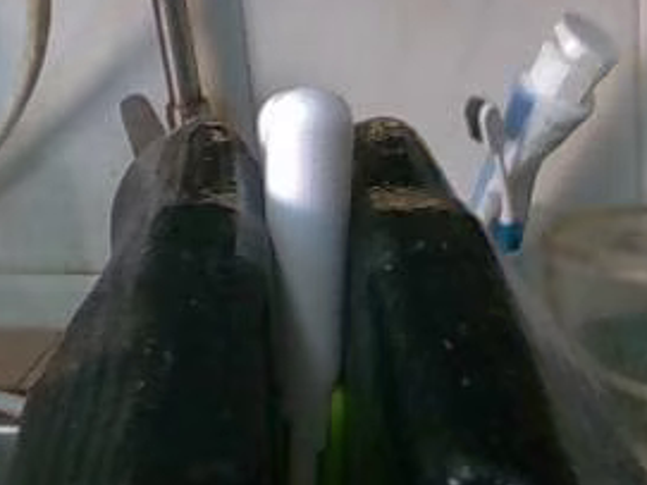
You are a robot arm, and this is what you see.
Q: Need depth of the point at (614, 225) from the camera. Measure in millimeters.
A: 446 millimeters
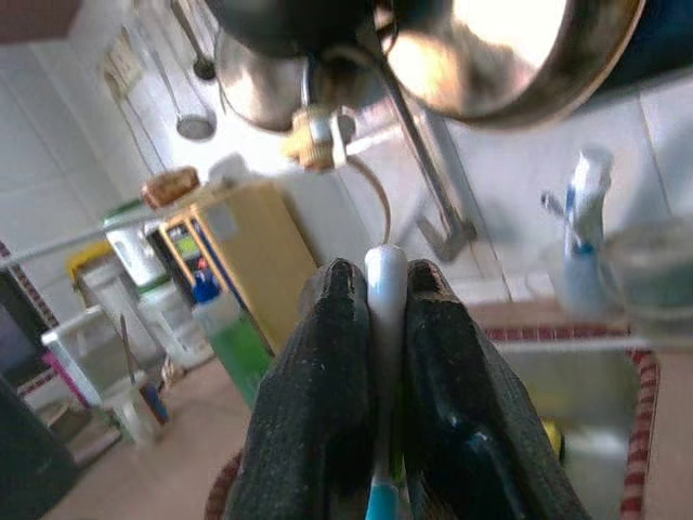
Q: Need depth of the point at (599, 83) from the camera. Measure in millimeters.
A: 370 millimeters
